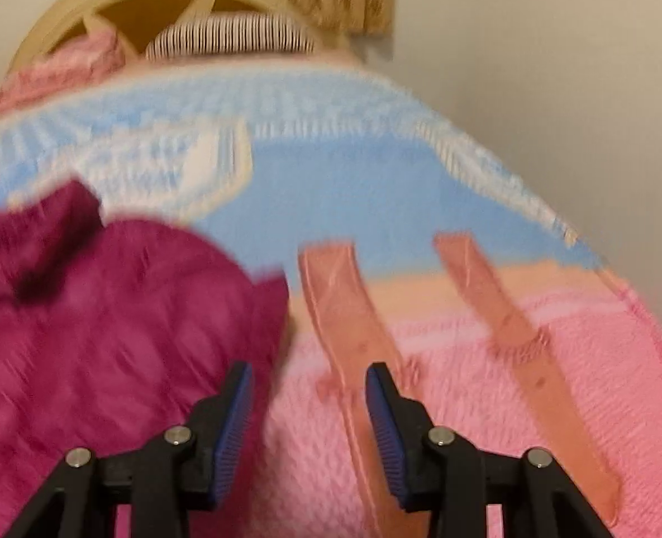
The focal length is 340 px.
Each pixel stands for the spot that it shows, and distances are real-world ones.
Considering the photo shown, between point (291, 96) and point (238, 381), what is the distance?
0.665 m

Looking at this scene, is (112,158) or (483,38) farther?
(483,38)

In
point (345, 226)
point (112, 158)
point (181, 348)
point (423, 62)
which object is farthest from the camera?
point (423, 62)

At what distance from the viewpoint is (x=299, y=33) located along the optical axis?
1.113 metres

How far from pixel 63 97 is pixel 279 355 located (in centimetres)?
121.0

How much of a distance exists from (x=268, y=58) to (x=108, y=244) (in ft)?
3.643

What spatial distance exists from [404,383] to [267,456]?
0.090 m

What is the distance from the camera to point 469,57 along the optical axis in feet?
4.781

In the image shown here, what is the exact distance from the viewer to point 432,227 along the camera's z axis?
32.3 centimetres

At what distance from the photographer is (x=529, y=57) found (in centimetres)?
104.5

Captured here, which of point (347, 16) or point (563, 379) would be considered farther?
point (347, 16)

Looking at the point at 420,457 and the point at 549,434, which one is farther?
the point at 549,434

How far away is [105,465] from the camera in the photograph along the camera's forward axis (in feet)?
0.190

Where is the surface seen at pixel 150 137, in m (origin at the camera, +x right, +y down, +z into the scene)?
(-0.273, -0.207, 0.449)

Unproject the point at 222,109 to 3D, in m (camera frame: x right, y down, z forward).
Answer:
(-0.190, -0.291, 0.553)

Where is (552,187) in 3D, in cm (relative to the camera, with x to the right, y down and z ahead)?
(87.5, -32.7, 112.2)

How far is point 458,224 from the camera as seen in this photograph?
334 mm

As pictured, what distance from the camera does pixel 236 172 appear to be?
372mm

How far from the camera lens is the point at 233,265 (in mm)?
228

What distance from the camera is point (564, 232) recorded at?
38.5cm

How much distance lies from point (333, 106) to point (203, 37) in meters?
0.849

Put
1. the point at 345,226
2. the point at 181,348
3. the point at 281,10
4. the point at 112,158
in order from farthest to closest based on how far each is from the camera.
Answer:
the point at 281,10 → the point at 112,158 → the point at 345,226 → the point at 181,348

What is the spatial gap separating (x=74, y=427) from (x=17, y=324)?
113 millimetres
